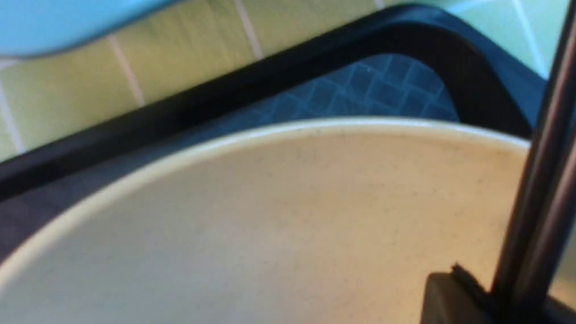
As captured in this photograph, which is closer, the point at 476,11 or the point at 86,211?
the point at 86,211

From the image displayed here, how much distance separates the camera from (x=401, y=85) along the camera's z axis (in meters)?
0.196

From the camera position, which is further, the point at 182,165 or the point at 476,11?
the point at 476,11

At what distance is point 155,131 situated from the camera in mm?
190

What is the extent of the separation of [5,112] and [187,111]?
71 millimetres

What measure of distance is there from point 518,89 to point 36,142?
0.179 meters

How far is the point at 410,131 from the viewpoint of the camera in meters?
0.125

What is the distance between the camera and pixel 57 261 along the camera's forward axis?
0.119 m

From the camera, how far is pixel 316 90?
0.638 ft

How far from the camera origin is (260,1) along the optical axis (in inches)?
7.81

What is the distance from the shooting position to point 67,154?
19.0cm

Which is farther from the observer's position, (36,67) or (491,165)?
(36,67)

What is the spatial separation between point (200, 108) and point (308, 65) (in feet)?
0.142

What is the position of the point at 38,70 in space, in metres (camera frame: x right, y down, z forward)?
(-0.095, -0.035, 0.198)

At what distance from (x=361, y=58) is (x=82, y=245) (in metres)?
0.121

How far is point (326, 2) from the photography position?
199 mm

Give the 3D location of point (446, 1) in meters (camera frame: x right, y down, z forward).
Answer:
(0.061, -0.061, 0.201)

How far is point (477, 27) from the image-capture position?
200 millimetres

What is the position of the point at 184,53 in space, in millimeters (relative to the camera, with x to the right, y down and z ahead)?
(-39, -42, 198)

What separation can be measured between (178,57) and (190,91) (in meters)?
0.015

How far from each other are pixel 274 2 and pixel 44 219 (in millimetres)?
118
